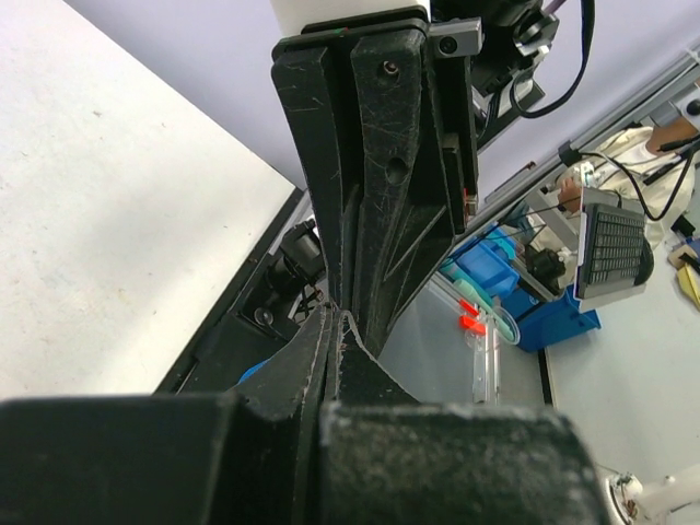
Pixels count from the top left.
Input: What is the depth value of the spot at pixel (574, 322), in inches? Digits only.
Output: 103.4
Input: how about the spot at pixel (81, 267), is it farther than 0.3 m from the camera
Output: yes
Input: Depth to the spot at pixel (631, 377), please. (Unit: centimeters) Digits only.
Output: 231.9
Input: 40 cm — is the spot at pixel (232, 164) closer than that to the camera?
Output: no
